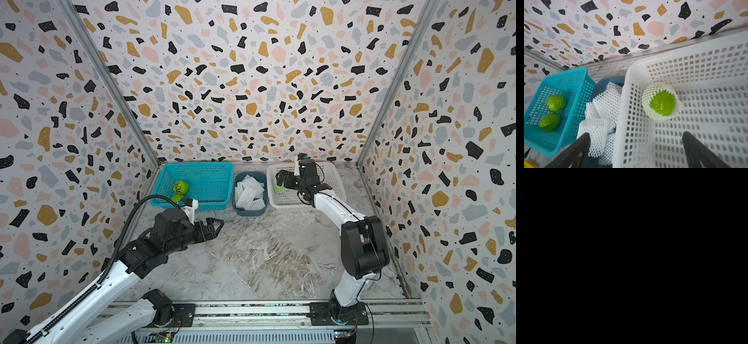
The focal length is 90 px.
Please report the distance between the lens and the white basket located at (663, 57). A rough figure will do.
Approx. 21 cm
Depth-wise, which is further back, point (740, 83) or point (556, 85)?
Point (556, 85)
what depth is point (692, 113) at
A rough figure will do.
Approx. 23 cm
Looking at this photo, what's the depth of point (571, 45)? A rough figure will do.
Approx. 46 cm
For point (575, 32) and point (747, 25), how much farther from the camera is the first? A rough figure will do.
Approx. 13 cm
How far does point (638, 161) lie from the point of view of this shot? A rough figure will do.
Approx. 20 cm
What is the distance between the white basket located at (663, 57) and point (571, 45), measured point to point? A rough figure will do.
Approx. 47 cm
